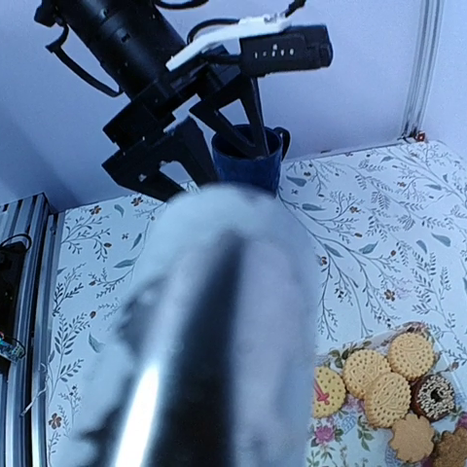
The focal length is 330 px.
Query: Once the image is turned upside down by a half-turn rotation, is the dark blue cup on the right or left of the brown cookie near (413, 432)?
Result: right
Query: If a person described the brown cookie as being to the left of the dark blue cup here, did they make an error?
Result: yes
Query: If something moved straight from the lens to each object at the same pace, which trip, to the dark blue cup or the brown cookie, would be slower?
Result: the dark blue cup
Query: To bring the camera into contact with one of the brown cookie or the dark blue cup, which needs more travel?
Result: the dark blue cup
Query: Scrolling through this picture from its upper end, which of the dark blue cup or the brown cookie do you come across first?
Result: the dark blue cup
